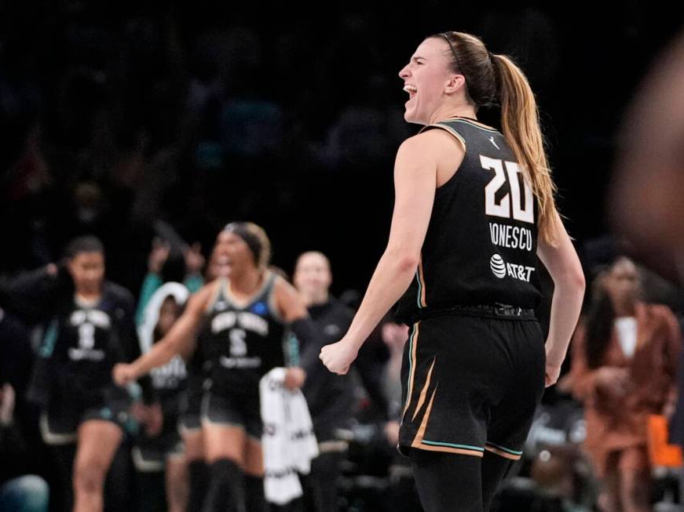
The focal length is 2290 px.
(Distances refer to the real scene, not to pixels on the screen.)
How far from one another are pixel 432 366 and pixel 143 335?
13162mm

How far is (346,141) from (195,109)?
1756mm

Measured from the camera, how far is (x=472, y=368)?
5.83 m

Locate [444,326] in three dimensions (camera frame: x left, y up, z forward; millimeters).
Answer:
(-266, -183, 5924)

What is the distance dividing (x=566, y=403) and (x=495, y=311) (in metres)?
11.7

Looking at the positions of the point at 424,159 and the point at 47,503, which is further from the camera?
the point at 47,503

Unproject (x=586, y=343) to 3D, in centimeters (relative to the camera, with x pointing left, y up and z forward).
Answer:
(-168, -60, 1576)

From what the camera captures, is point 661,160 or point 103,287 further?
point 103,287

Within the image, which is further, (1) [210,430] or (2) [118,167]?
(2) [118,167]

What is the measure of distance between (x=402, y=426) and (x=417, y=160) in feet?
2.24

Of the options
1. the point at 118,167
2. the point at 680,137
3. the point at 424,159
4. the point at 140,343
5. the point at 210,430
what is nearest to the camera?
the point at 680,137

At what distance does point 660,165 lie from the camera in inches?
44.5

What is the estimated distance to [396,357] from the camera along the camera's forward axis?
18.5 metres

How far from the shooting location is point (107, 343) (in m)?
16.9

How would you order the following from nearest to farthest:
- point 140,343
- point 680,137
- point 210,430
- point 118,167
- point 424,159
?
point 680,137, point 424,159, point 210,430, point 140,343, point 118,167

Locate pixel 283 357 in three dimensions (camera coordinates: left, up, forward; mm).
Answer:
(386, -678, 15181)

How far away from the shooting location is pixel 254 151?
21.6 meters

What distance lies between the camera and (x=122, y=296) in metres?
17.1

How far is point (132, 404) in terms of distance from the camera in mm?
17388

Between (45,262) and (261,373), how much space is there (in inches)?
223

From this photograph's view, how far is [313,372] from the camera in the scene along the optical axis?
51.9 feet

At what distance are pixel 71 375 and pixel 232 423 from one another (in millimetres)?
2514

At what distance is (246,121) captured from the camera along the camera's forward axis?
21956 millimetres
